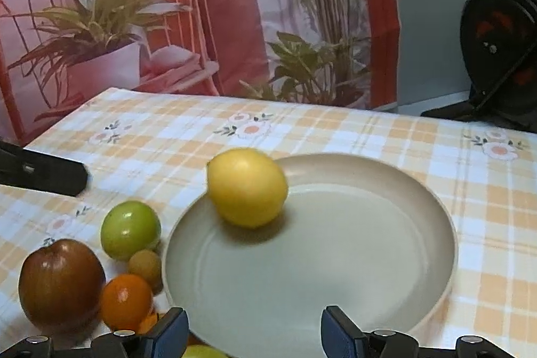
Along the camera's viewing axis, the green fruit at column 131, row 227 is 0.284 metres out.
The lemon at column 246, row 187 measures 0.055 metres across.
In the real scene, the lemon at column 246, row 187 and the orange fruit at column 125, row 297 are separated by 0.111 metres, point to point.
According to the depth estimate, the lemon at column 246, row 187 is 0.278 metres from the camera.
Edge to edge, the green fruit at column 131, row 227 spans 0.047 metres.
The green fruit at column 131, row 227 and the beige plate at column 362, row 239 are 0.167 metres apart.
